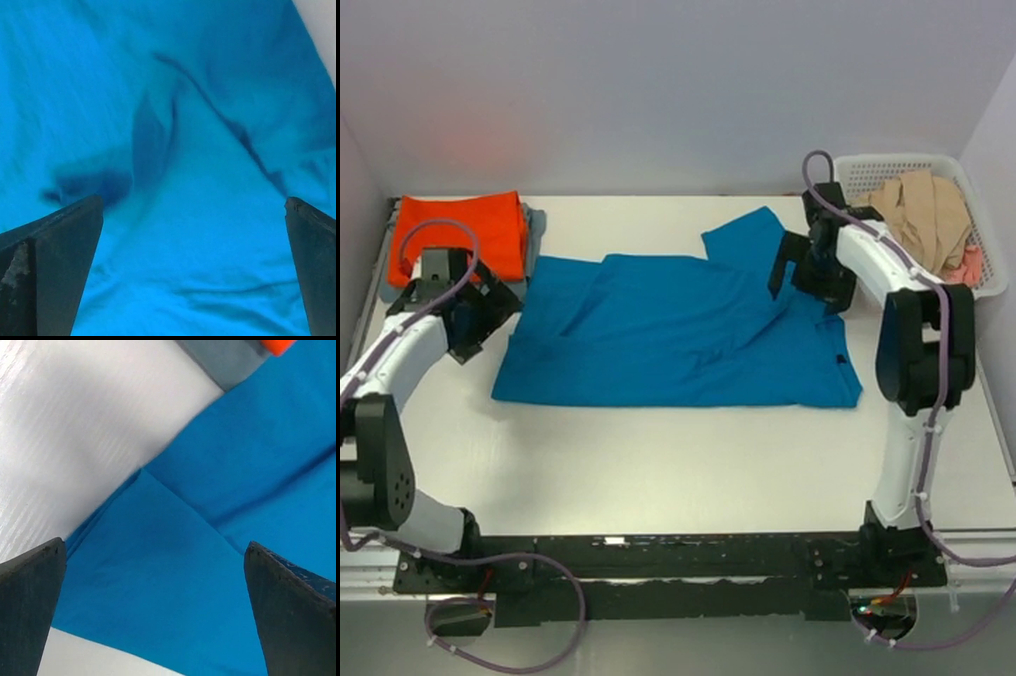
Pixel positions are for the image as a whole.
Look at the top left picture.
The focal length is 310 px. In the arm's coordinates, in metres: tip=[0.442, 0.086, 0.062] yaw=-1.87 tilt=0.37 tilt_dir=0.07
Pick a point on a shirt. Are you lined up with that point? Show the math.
Shirt: at (182, 99)
Where the gripper would land: (200, 175)
Error right in the image ≈ -0.009 m
Error up in the image ≈ 0.041 m
Image right, in the arm's axes = (cos(yaw), sin(yaw)) = (cos(-1.87), sin(-1.87)) = (-0.295, -0.956)
Image up, in the arm's axes = (-sin(yaw), cos(yaw)) = (0.956, -0.295)
Move = error right × image right + error up × image up = -0.009 × (-0.295, -0.956) + 0.041 × (0.956, -0.295) = (0.042, -0.003) m
Goal = tip + move = (0.442, 0.086) + (0.042, -0.003) = (0.484, 0.083) m
Distance to move = √(0.042² + (-0.003)²) = 0.042 m
Lined up (within 0.02 m)? 0.042 ≥ 0.02, so no
